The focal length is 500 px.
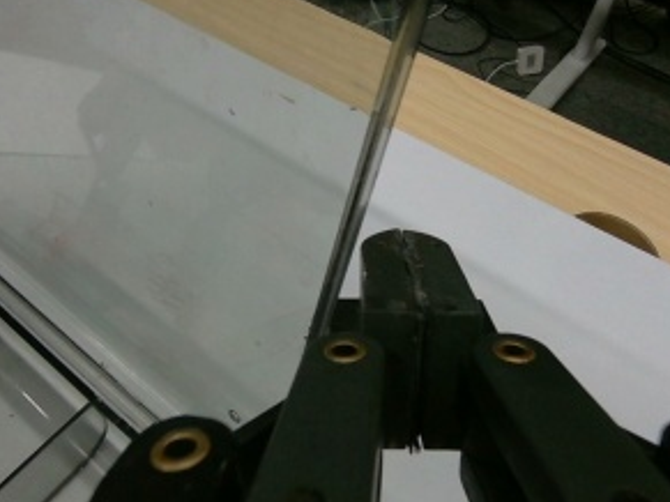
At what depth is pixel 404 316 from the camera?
0.249 feet

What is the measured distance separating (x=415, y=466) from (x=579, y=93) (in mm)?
1431

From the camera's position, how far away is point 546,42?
145.0 centimetres

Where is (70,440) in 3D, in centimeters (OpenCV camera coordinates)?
(-8.3, 6.0, 16.2)

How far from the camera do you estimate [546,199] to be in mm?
262

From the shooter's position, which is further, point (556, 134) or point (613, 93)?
point (613, 93)

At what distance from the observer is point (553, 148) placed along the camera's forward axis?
11.20 inches

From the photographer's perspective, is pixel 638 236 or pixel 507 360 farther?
pixel 638 236

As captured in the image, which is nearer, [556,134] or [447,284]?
[447,284]

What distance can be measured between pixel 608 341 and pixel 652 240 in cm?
9.2

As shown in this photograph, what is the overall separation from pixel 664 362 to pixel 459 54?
1.373 meters

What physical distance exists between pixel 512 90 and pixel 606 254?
1.234 metres

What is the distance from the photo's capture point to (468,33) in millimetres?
1459

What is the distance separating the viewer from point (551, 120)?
0.977 ft

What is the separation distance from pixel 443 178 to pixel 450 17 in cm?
147.2

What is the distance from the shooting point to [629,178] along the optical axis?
0.896 feet

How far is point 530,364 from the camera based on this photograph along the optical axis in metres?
0.067

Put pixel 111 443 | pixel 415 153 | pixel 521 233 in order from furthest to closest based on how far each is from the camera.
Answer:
1. pixel 415 153
2. pixel 521 233
3. pixel 111 443

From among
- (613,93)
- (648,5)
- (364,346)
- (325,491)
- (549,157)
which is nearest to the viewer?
(325,491)

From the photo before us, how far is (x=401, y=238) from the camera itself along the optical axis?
0.106m

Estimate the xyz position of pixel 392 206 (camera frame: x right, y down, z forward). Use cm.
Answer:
(2.6, -2.0, 22.5)

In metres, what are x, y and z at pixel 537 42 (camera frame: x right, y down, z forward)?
(0.602, -0.619, 1.443)

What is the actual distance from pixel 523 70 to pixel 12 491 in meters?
1.468
